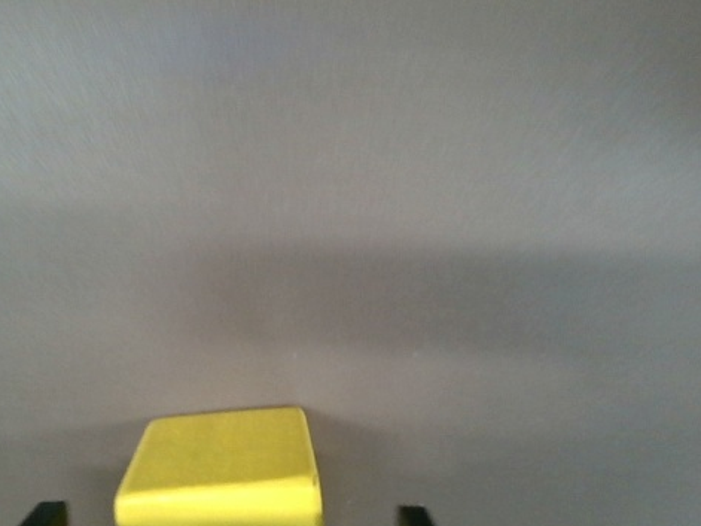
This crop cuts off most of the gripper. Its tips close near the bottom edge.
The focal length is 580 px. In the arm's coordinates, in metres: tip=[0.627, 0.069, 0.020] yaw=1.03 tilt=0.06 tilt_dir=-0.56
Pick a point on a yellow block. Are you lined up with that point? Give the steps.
Yellow block: pixel (218, 504)
Spot straight below the gripper: (238, 522)
Error right in the picture ≈ -0.002 m
Error up in the picture ≈ 0.020 m
Picture right, in the arm's axes = (cos(yaw), sin(yaw)) = (cos(1.03), sin(1.03)) = (0.515, 0.857)
Picture up, in the arm's axes = (-sin(yaw), cos(yaw)) = (-0.857, 0.515)
Move = error right × picture right + error up × picture up = -0.002 × (0.515, 0.857) + 0.020 × (-0.857, 0.515) = (-0.018, 0.009) m
New position = tip + move = (0.627, 0.069) + (-0.018, 0.009) = (0.609, 0.078) m
Distance to move = √((-0.018)² + 0.009²) = 0.02012 m
Lined up (within 0.02 m)? 0.02012 ≥ 0.02, so no
